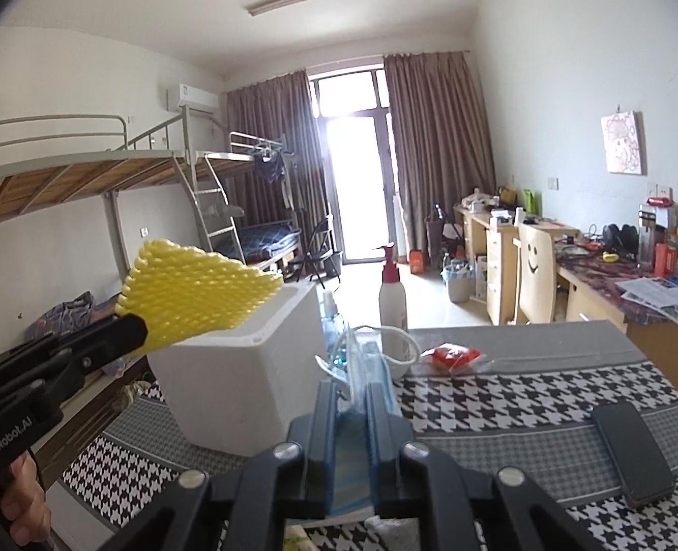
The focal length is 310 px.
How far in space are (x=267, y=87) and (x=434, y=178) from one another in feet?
8.277

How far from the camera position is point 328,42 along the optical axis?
323.2 cm

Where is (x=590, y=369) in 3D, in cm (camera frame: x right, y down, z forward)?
(40.0, 13.6, 35.8)

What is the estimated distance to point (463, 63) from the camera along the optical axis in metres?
3.022

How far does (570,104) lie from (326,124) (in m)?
3.052

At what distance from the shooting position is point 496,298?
1879 millimetres

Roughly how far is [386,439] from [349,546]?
0.223 metres

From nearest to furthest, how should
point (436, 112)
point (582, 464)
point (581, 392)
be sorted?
point (582, 464), point (581, 392), point (436, 112)

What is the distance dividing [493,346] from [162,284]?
1.674 ft

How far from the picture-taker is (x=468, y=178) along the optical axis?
3.450m

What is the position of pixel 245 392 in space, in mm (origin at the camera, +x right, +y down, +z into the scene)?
(-93, 113, 282)

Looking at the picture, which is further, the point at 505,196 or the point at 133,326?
the point at 505,196

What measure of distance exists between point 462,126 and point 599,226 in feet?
8.373

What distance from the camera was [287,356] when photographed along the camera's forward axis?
314 millimetres

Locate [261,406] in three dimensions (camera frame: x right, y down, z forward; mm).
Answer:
(-78, 129, 284)

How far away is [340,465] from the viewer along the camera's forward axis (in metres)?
0.104

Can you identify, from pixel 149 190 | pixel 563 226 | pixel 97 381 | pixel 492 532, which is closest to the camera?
pixel 492 532

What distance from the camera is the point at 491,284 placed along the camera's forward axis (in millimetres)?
1982

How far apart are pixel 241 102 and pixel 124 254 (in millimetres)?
2709

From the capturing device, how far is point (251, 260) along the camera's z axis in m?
3.146

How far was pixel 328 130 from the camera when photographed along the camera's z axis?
379.6 centimetres

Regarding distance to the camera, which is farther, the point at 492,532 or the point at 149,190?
the point at 149,190

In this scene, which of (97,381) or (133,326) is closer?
(133,326)
